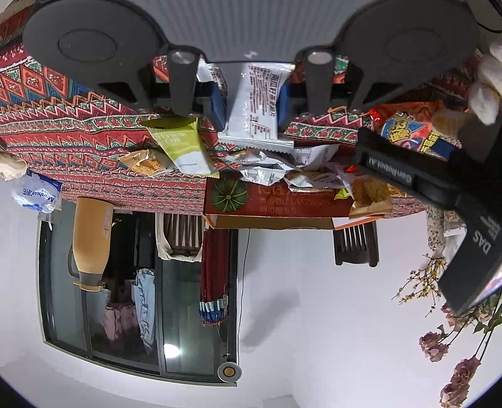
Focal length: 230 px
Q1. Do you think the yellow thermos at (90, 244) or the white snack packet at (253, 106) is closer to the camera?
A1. The white snack packet is closest.

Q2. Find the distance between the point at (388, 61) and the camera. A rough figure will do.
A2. It's roughly 2 in from the lens.

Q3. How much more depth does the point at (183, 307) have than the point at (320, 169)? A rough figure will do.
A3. The point at (183, 307) is 67 in farther back.

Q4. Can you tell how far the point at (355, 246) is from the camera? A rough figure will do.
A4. 47 in from the camera.

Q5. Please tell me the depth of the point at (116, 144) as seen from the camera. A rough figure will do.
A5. 11 in from the camera.

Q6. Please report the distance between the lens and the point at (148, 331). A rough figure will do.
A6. Its depth is about 85 in.

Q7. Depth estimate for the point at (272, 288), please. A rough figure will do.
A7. Around 79 in.

